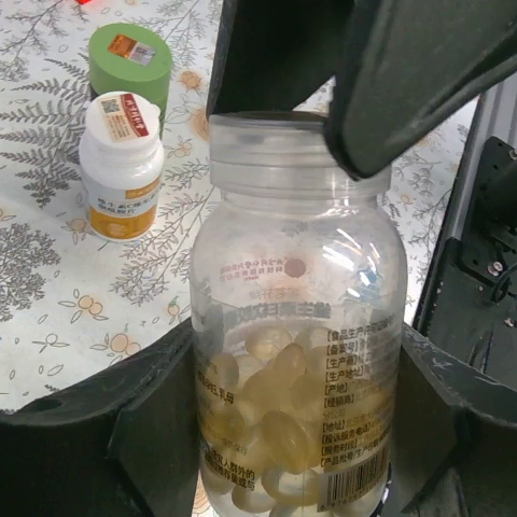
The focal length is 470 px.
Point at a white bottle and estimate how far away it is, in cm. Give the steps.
Location: (121, 151)
Opposite edges: (82, 166), (162, 166)
Size in pixels = 162 - 82 = 80 px
Real size ~ 4.5 cm
Distance from the camera = focal length * real size / size in pixels = 470 * 4.5 / 80 = 26.4 cm
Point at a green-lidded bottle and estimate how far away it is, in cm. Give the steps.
Location: (130, 59)
Opposite edges: (89, 71), (168, 81)
Size in pixels = sqrt((168 - 89)**2 + (81 - 71)**2) = 80 px
Real size ~ 4.6 cm
Distance from the camera = focal length * real size / size in pixels = 470 * 4.6 / 80 = 27.0 cm
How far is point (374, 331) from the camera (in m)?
0.097
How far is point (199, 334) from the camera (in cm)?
10.3
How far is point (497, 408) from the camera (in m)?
0.073
